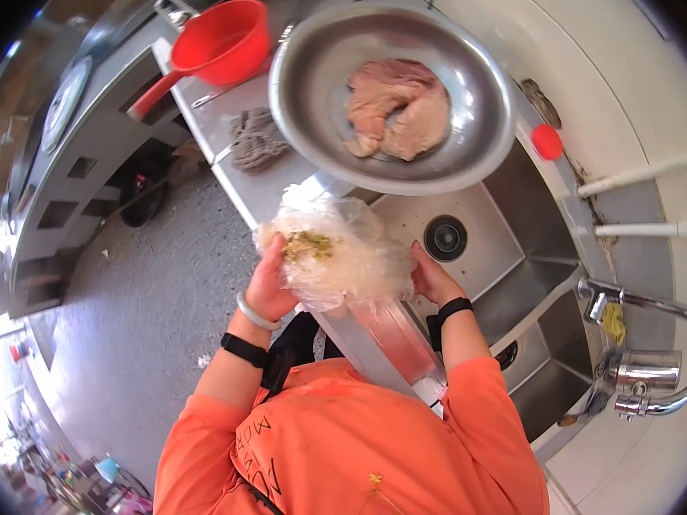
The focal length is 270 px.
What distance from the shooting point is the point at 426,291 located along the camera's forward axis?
1.577ft

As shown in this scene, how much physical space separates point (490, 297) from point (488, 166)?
375mm

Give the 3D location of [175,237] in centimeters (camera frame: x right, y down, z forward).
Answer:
(-86.7, -11.6, 117.0)

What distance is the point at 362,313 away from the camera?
40.2 cm

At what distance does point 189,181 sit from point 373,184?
1163 millimetres

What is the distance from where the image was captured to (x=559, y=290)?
1.268ft

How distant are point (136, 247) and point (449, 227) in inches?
64.25

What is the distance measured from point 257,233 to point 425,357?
325mm

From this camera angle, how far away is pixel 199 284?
1176 millimetres

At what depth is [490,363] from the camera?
29.7 cm

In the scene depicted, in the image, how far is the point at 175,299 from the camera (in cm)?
120.9

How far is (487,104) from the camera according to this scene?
30.8cm

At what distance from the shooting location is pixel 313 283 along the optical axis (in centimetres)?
32.1

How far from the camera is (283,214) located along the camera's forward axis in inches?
12.96

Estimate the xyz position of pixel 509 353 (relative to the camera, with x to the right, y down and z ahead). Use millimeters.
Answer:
(476, 268, 609)

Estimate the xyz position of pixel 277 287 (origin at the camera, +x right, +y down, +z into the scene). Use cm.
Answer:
(-8.6, 3.8, 33.2)
